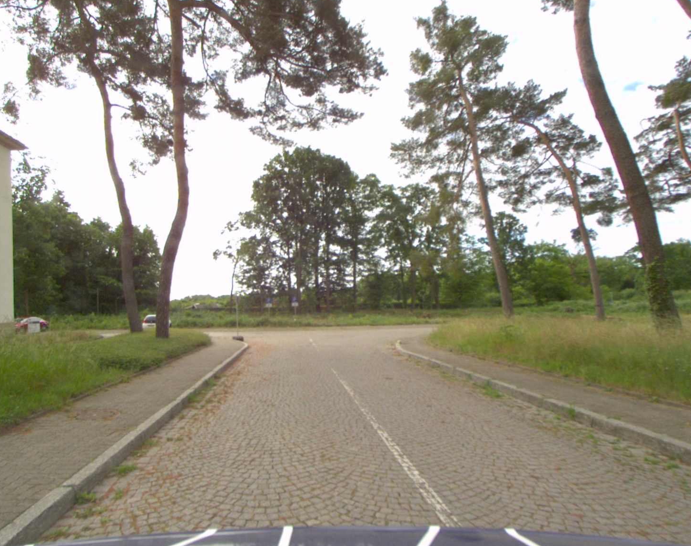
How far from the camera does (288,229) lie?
7444 cm

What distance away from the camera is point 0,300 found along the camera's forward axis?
74.1 feet

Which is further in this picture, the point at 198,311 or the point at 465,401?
the point at 198,311

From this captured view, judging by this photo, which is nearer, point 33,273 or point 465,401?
point 465,401

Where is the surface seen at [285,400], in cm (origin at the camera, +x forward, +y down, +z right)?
(802, 244, -121)

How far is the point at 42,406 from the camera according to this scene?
19.2 feet

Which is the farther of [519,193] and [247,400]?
[519,193]

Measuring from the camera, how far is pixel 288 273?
78.1 meters

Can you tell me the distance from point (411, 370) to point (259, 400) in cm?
546

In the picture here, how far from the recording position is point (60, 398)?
6337mm

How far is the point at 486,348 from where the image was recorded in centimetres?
1373

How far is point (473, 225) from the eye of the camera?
33533mm

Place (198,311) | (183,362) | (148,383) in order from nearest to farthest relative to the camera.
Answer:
1. (148,383)
2. (183,362)
3. (198,311)

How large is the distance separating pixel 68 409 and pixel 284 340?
1729cm

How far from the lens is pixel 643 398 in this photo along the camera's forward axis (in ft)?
24.5

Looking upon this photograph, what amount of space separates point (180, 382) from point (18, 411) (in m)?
4.22

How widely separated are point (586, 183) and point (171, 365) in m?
30.6

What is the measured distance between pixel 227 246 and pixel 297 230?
13.8 m

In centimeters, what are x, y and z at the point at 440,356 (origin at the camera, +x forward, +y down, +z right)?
(1450, 277, 294)

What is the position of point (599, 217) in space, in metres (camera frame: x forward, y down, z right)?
(30.70, -3.36, 15.88)

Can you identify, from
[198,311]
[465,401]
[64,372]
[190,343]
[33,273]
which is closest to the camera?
[64,372]

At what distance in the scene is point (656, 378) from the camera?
26.6 ft

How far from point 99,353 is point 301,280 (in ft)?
194
